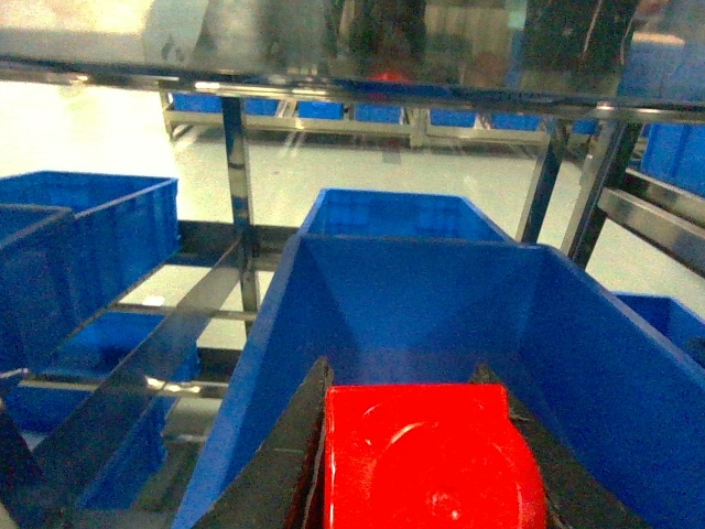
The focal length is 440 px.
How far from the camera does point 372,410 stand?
0.232ft

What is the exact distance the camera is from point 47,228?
53.7cm

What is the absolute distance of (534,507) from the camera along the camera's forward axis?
0.204 ft

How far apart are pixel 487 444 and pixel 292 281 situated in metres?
0.412

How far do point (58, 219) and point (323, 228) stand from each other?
0.460 meters

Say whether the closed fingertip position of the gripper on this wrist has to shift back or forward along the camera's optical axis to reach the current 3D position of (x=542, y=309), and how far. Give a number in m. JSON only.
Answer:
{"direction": "forward", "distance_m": 0.481}

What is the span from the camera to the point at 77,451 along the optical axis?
419mm

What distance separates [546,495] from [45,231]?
0.629 metres

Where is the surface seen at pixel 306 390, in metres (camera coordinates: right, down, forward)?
(-0.009, 0.021, 0.079)

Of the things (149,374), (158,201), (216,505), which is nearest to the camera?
(216,505)

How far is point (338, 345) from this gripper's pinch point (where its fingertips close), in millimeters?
540

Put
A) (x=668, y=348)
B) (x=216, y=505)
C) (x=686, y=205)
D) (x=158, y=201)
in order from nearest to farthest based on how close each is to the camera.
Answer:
(x=216, y=505) → (x=668, y=348) → (x=686, y=205) → (x=158, y=201)

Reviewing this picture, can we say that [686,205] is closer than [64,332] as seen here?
No

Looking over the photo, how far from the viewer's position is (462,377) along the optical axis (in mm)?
593

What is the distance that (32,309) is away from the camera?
1.754 ft

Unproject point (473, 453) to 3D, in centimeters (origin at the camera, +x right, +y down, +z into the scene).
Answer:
(1.7, 2.7, 6.5)

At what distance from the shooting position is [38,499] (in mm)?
364

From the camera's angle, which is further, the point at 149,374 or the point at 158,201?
the point at 158,201

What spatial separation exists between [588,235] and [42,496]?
97.8 cm

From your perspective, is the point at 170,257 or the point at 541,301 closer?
the point at 541,301

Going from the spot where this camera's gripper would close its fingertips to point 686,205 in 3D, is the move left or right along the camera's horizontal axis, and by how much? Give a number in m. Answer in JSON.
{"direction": "right", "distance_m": 0.541}

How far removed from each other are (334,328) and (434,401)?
0.559 metres

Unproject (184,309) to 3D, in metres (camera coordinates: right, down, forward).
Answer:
(-0.260, 0.053, 0.670)

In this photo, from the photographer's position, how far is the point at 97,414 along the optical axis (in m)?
0.453

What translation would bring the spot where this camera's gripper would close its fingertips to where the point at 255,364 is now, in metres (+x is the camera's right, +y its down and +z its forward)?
(-0.081, 0.041, 0.213)

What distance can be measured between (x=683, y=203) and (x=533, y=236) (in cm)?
28.3

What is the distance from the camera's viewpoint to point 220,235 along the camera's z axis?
3.351 ft
